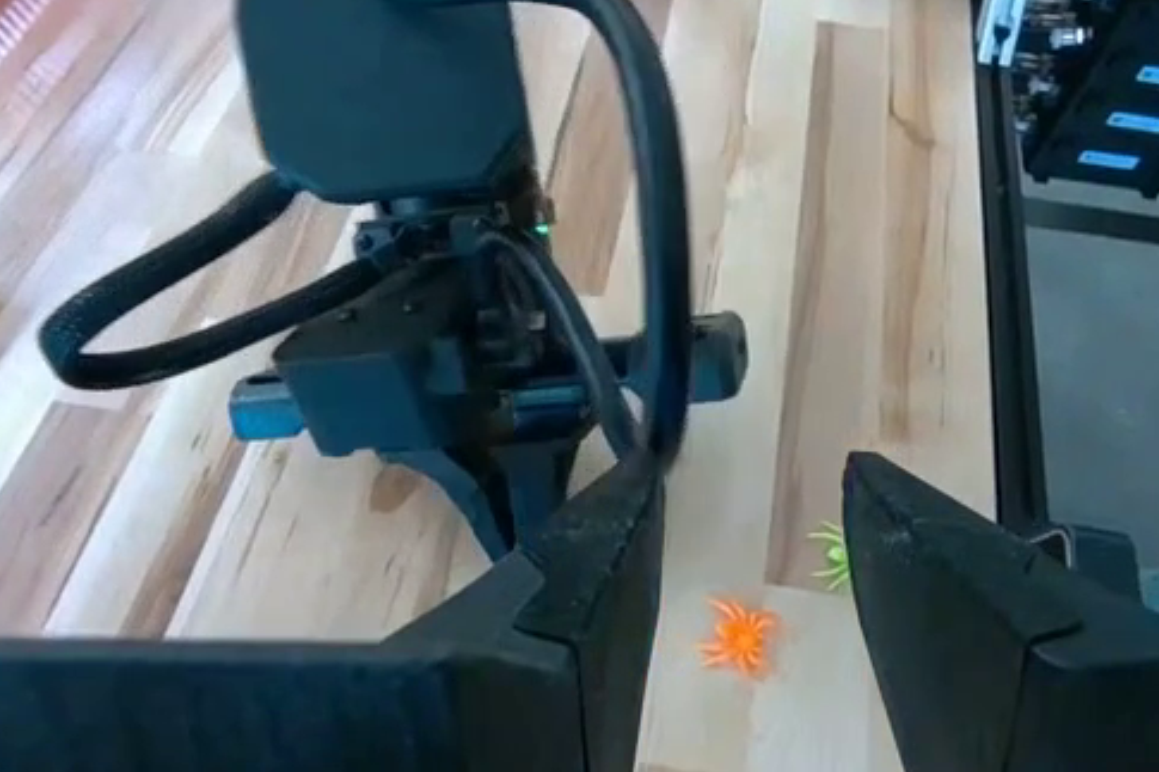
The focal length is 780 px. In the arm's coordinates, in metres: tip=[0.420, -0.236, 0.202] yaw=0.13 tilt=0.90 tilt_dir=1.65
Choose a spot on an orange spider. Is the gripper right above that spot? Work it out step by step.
Orange spider: pixel (737, 648)
Spot straight below the gripper: (684, 699)
Error right in the image: about 0.020 m
Error up in the image: about 0.019 m
Image right, in the arm's axes = (cos(yaw), sin(yaw)) = (cos(0.13), sin(0.13)) = (0.992, 0.130)
Image up, in the arm's axes = (-sin(yaw), cos(yaw)) = (-0.130, 0.992)
Move = error right * image right + error up * image up = 0.020 * (0.992, 0.130) + 0.019 * (-0.130, 0.992) = (0.017, 0.021) m
Goal = tip + move = (0.420, -0.236) + (0.017, 0.021) = (0.437, -0.215) m
Length of the move = sqrt(0.017^2 + 0.021^2) = 0.027 m
Lined up (within 0.02 m)? 0.027 >= 0.02, so no
